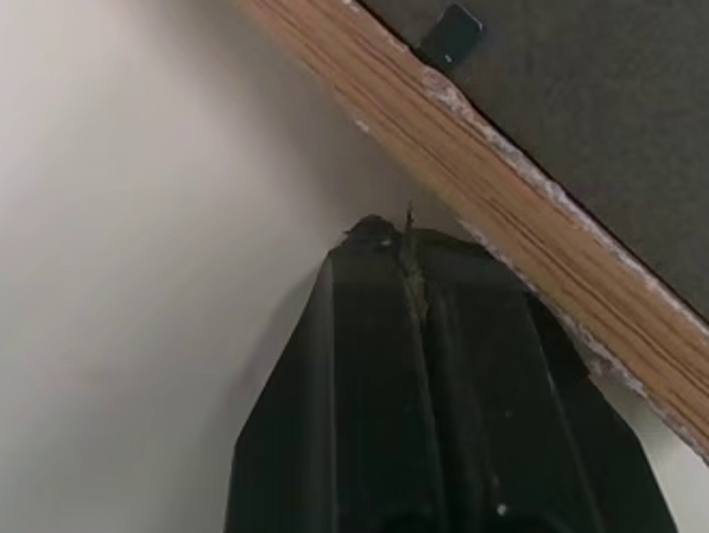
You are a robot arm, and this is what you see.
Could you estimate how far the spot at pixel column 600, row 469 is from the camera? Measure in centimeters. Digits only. 6.5
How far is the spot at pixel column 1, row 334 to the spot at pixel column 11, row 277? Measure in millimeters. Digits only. 7
